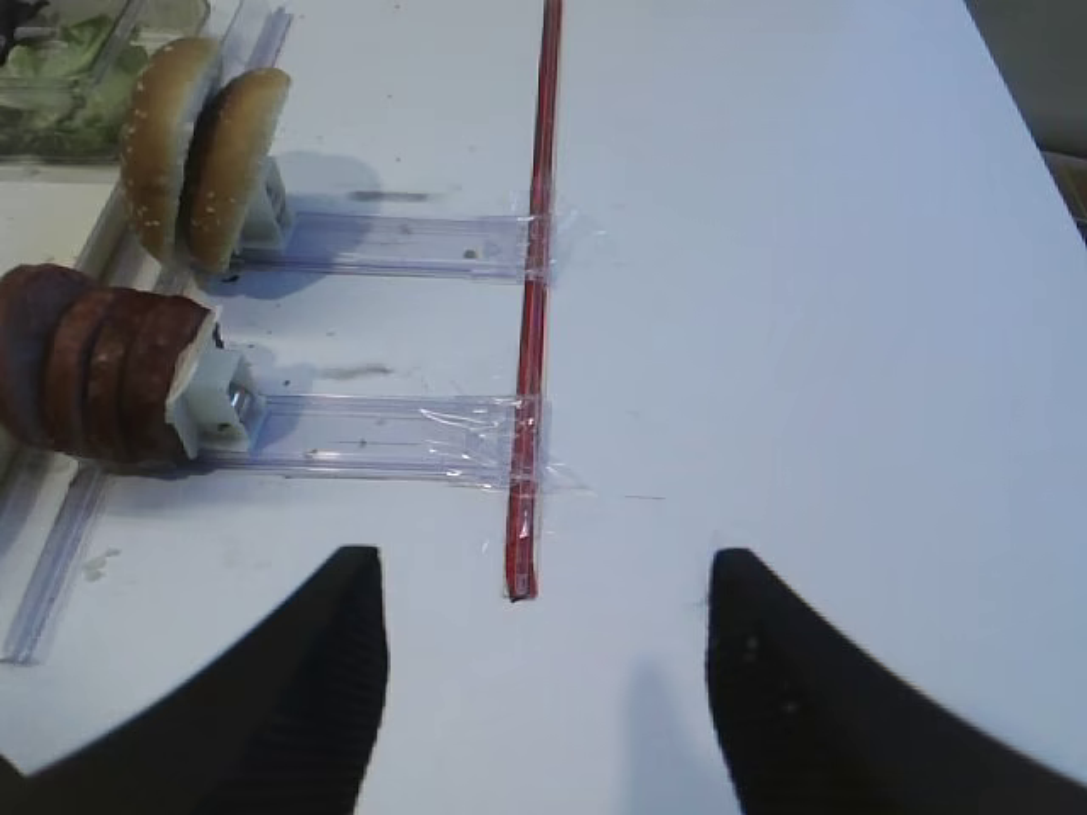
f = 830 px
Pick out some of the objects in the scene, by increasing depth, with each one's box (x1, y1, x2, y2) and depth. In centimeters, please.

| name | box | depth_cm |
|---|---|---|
| brown burger patty | [42, 287, 117, 455] | 27.9 |
| brown burger patty | [0, 263, 97, 447] | 28.2 |
| brown burger patty | [121, 297, 211, 462] | 28.7 |
| brown burger patty | [85, 289, 161, 462] | 28.8 |
| red strip | [504, 0, 562, 601] | 30.1 |
| clear plastic tray | [226, 212, 547, 282] | 40.1 |
| green lettuce | [0, 15, 149, 160] | 40.4 |
| clear plastic container | [0, 0, 211, 165] | 40.9 |

